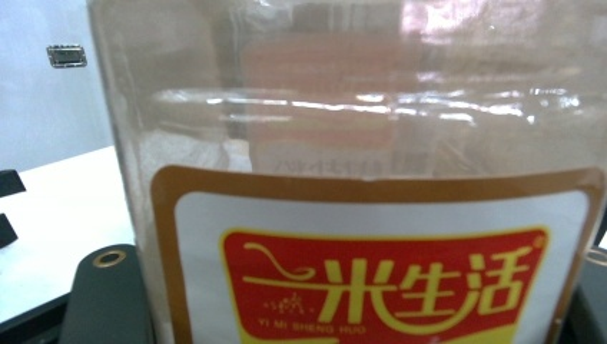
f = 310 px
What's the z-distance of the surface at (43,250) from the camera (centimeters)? 31.5 cm, roughly.
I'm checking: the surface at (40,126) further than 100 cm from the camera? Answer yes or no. Yes
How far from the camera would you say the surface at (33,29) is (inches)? The surface at (33,29) sits about 56.4 in away.
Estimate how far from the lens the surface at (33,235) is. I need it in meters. About 0.336 m from the camera.
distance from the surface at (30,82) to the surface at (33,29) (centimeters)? They're about 24.2 cm apart.
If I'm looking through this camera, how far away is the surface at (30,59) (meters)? I'd say 1.447 m.
